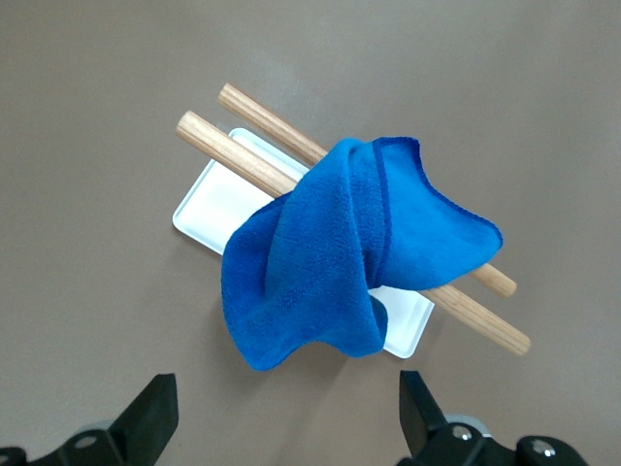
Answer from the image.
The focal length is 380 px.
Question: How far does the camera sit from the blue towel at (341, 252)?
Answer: 18.4 cm

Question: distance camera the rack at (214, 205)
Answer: 32.0 cm

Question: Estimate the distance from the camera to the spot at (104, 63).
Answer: 32.1 cm

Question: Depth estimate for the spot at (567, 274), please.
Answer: 40.6 cm

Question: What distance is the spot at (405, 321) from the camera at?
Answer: 34.4 cm

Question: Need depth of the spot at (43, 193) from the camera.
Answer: 29.2 cm

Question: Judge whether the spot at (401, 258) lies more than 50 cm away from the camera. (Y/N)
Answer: N

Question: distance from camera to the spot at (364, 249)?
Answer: 19.0 cm

